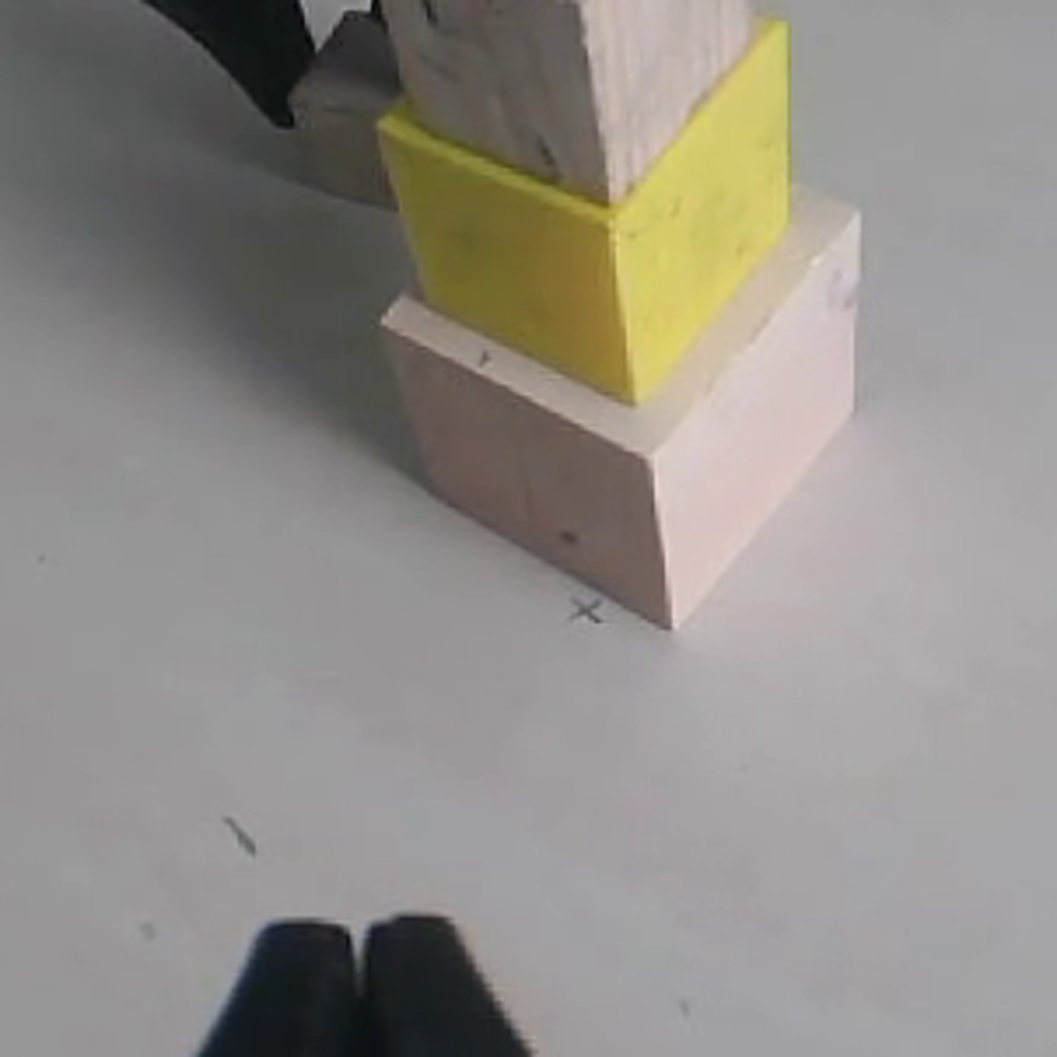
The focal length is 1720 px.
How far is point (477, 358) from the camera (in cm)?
40.2
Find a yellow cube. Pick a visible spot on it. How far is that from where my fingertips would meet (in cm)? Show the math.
Where the fingertips would meet: pixel (360, 1049), depth ~ 12.0 cm
Yellow cube: pixel (596, 288), depth ~ 35.4 cm
Forward = object depth - fingertip depth = 35.4 - 12.0 = 23.4 cm
Right of the fingertips ~ 5.2 cm
Down from the fingertips ~ -9.0 cm
Total distance = sqrt(forward**2 + right**2 + down**2) = sqrt(23.4**2 + 5.2**2 + (-9.0)**2) = 25.6 cm
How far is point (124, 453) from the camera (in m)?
0.52
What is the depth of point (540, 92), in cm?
32.0
